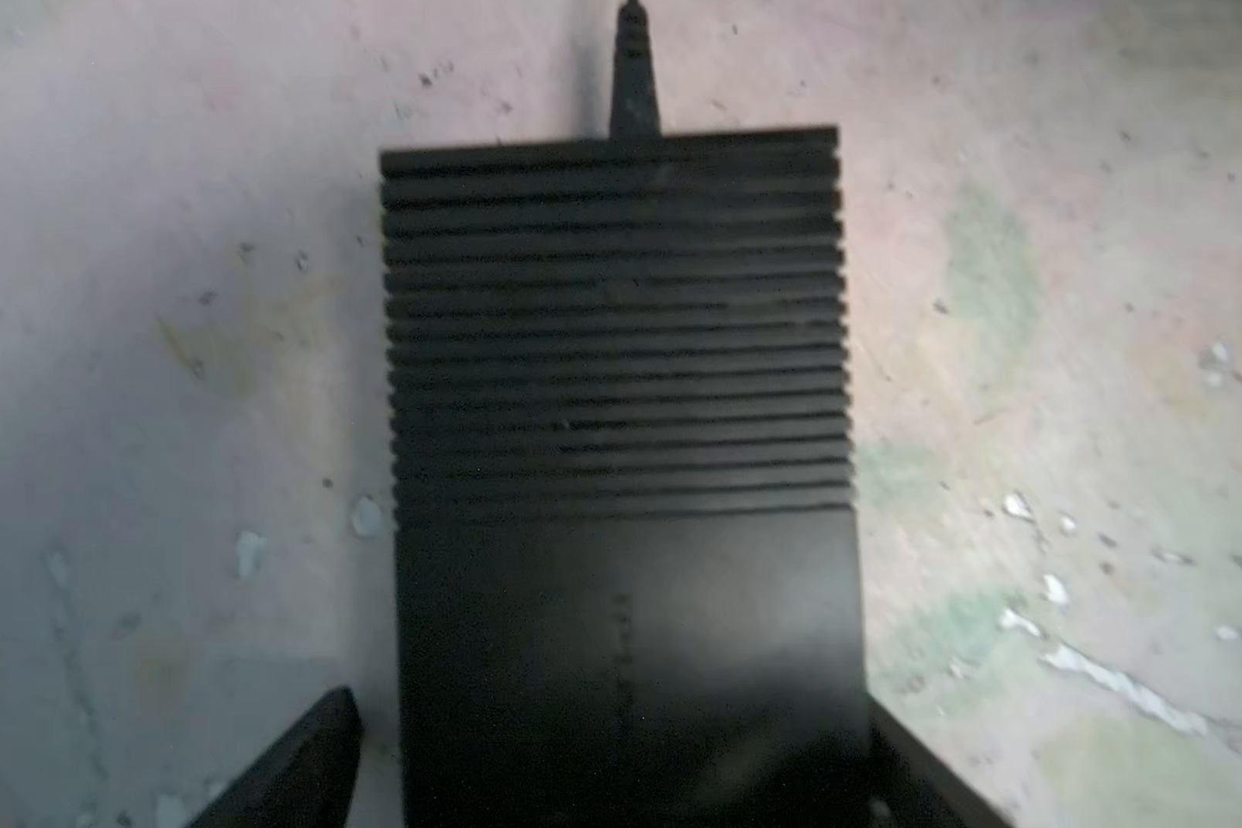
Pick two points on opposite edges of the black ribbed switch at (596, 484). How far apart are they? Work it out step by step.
Real size ≈ 6.3 cm
Opposite edges: (395, 492), (850, 475)
Size in pixels = sqrt((850 - 395)^2 + (492 - 475)^2) = 455 px
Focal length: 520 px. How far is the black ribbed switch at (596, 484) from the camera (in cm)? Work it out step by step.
Distance from the camera = focal length * real size / size in pixels = 520 * 6.3 / 455 = 7.2 cm
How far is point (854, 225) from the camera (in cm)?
10.1
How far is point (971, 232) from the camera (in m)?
0.100
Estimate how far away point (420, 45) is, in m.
0.103
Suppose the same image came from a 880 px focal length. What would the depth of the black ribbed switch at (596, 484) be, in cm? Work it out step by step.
Distance from the camera = focal length * real size / size in pixels = 880 * 6.3 / 455 = 12.2 cm
